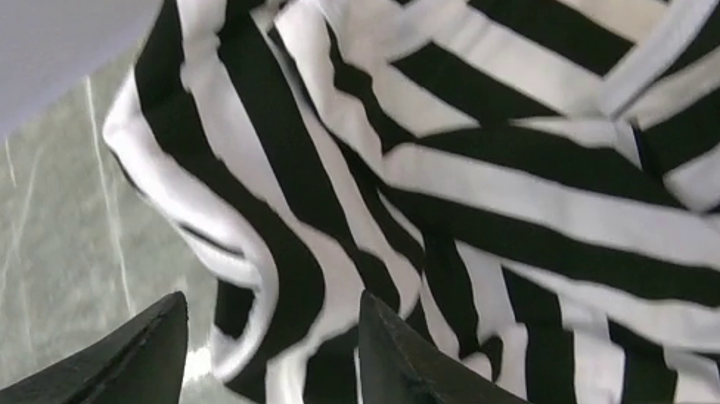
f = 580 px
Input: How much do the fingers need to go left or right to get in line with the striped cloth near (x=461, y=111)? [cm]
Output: 7.9 centimetres to the right
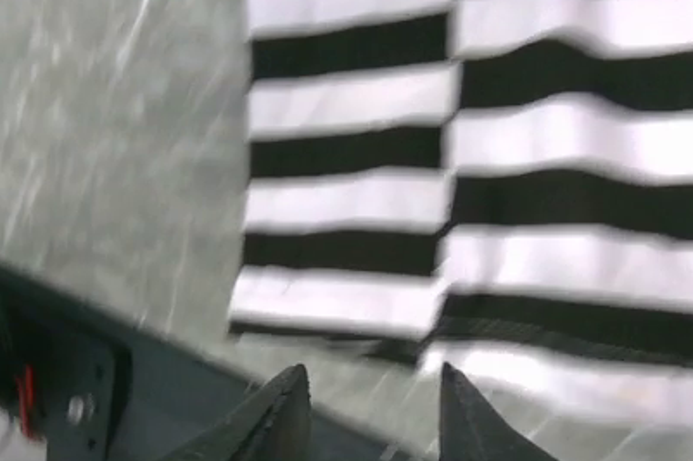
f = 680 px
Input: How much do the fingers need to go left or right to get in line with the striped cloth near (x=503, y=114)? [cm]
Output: 4.1 centimetres to the right
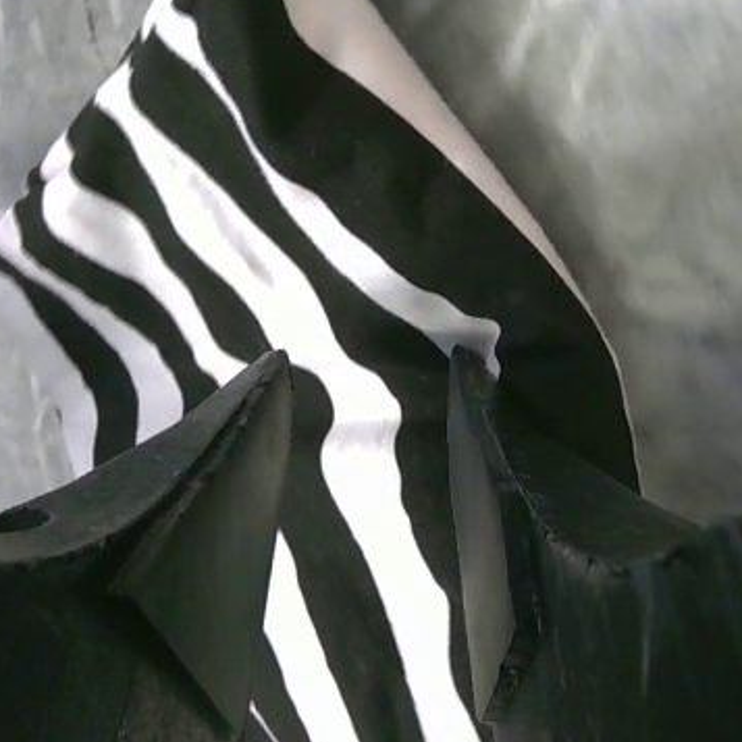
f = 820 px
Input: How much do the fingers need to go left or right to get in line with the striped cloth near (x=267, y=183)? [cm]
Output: 2.1 centimetres to the left
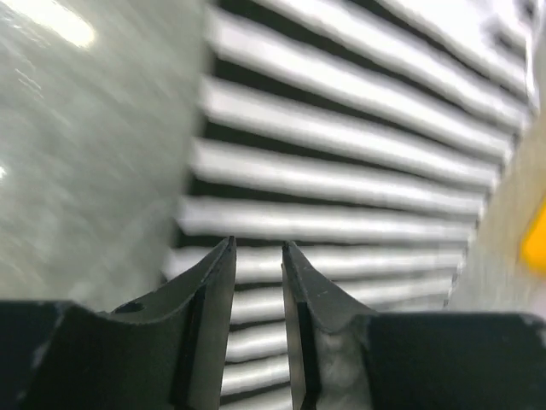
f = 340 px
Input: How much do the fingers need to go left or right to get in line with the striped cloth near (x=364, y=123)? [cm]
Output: 8.2 centimetres to the right
